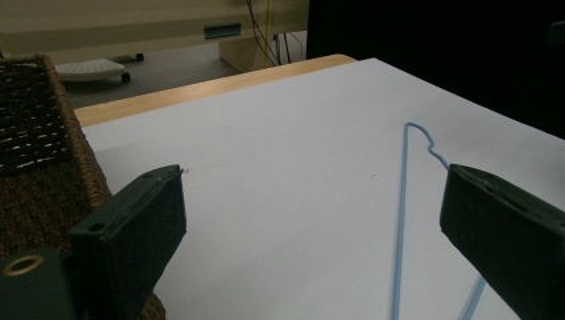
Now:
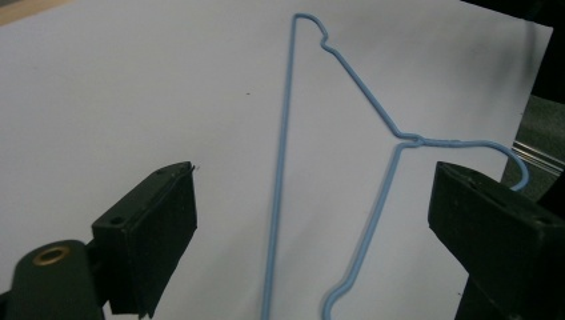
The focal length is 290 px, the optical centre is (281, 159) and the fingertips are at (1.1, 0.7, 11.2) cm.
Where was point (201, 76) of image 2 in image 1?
[337, 155]
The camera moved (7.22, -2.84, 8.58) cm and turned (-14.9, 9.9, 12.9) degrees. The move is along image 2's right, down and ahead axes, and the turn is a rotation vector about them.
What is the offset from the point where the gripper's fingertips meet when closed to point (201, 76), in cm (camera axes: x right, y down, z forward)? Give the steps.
In image 1: (337, 155)
Lens distortion: small
Corrected for the turn = (337, 155) rotated by (14.9, -9.9, -12.9) degrees = (277, 72)
Shift in x = 277 − 201 = 76 px
Pixels from centre = 277 − 281 = -4 px
Depth = (focal length × move right − pixels from centre × move ahead) / shift = (290 × 7.22 − (-4) × 8.58) / 76 = (2093.8 − (-34.32)) / 76 = 2128.12 / 76 = 28.0 cm
Right of the camera = (x − centre x) × depth / focal length = (201 − 281) × 28.0 / 290 = -7.7 cm
Down from the camera = (y − centre y) × depth / focal length = (76 − 159) × 28.0 / 290 = -8.0 cm
From the fingertips = (right, down, depth) − fingertips = (-7.7, -8.0, 28.0) − (1.1, 0.7, 11.2) = (-8.8, -8.7, 16.8) cm
Between the fingers? no
